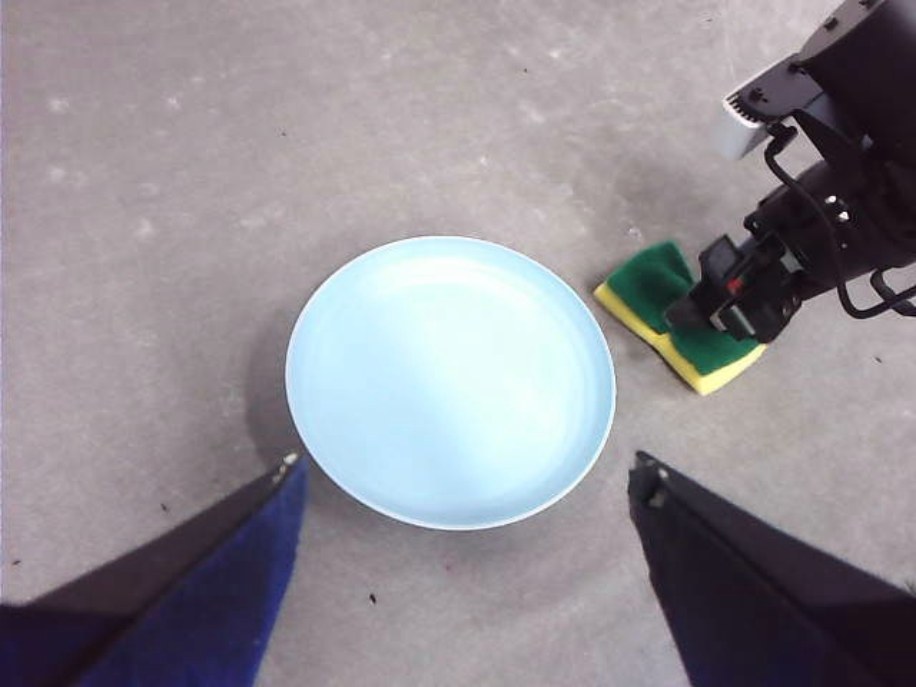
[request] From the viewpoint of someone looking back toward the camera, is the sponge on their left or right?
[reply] Left.
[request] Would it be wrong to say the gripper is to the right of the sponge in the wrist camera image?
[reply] Yes.
